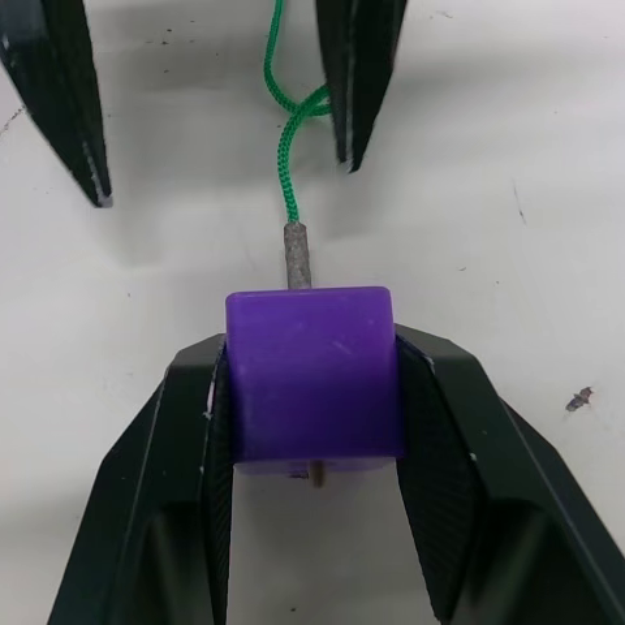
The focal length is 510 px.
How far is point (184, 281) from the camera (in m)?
0.114
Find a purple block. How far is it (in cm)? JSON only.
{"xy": [313, 371], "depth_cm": 8.1}
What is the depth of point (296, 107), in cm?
12.8
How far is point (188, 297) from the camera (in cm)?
11.3
